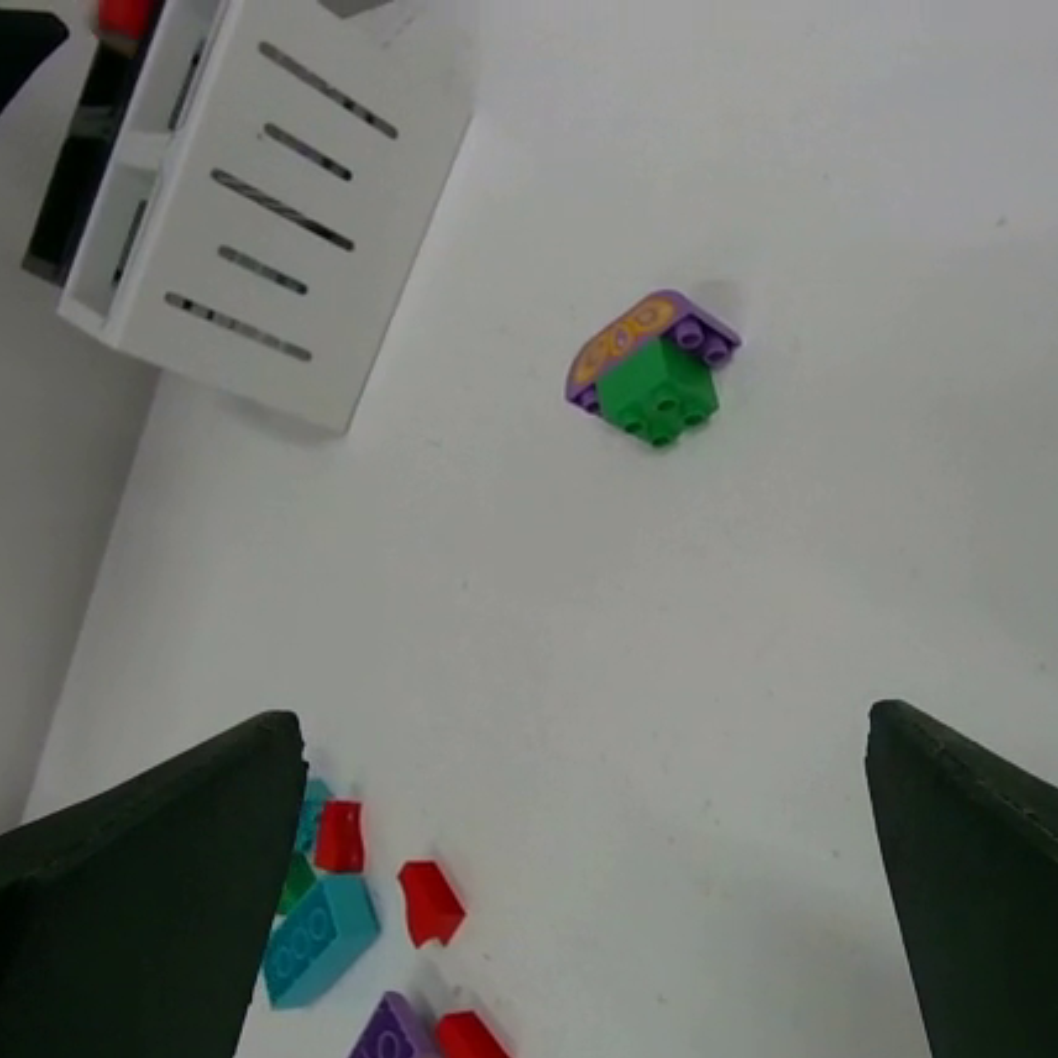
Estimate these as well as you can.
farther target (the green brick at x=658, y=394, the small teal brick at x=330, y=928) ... The small teal brick
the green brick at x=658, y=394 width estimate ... 3.9 cm
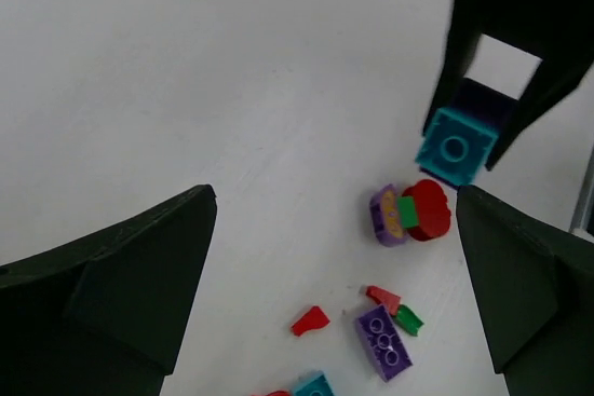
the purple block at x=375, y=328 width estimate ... 3.4 cm
